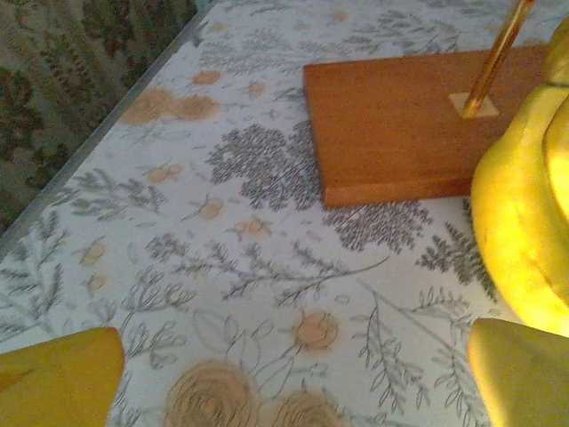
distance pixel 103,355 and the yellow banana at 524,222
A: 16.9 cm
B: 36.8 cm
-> A
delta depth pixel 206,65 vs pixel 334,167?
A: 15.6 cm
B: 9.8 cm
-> B
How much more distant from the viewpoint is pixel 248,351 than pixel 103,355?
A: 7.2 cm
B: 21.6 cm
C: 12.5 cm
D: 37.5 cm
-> A
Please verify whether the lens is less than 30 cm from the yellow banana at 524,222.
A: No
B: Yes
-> B
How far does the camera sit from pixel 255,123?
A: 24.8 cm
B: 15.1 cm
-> A
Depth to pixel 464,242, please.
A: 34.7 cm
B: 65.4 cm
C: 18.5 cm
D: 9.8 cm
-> C
